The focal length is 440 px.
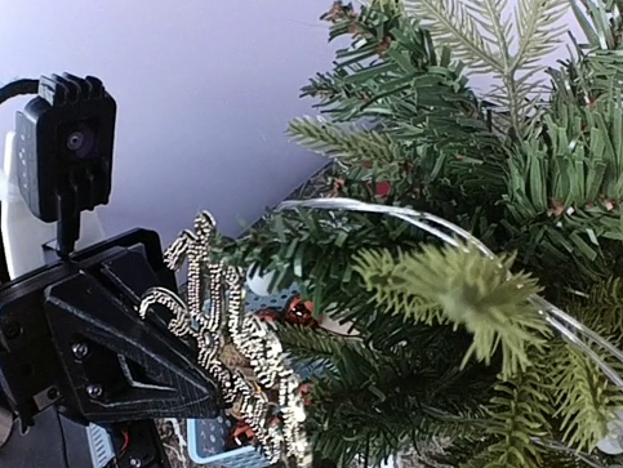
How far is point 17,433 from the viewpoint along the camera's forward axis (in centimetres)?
65.1

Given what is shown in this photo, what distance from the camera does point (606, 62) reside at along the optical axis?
4.11 inches

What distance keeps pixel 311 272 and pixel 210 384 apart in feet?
0.202

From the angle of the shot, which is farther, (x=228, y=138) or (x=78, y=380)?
(x=228, y=138)

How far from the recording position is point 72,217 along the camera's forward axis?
0.509 feet

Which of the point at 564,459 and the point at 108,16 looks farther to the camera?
the point at 108,16

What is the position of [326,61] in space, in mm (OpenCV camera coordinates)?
(28, -299, 726)

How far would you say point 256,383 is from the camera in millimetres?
128

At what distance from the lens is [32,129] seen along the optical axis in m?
0.125

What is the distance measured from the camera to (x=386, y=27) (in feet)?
0.341

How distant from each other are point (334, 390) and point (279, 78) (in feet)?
2.120

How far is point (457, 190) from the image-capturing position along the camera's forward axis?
119 mm

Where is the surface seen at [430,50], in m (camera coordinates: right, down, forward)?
(0.031, -0.048, 0.107)

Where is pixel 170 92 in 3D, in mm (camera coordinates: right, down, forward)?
(-207, -212, 611)

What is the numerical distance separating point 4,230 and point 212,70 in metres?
0.536

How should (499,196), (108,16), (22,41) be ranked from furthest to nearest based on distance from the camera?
1. (108,16)
2. (22,41)
3. (499,196)

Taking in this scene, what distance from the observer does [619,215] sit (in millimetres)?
87

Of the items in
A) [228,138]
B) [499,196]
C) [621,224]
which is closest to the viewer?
[621,224]

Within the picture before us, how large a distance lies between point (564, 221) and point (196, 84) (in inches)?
24.44

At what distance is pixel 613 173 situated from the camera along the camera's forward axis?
0.087 meters

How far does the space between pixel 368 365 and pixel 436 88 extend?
83 millimetres

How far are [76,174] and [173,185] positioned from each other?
554 mm

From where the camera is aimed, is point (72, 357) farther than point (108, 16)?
No
